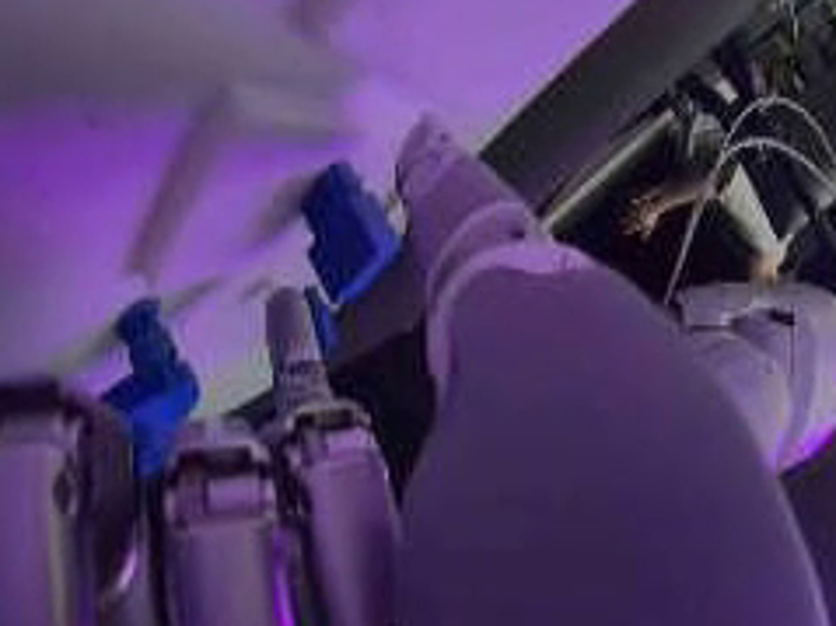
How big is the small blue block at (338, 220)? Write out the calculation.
Physical span ≈ 3.0 cm
Edges: (318, 179), (370, 282)
Span in pixels = √((370 - 318)² + (282 - 179)²) = 115 px
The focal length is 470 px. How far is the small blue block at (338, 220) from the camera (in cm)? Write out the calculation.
Distance = focal length × physical span / span in pixels = 470 × 3.0 / 115 = 12.3 cm
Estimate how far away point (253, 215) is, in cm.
11.9
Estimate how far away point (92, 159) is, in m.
0.071
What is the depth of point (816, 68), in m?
0.918
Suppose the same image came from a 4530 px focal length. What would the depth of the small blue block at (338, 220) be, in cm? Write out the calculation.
Distance = focal length × physical span / span in pixels = 4530 × 3.0 / 115 = 118.2 cm
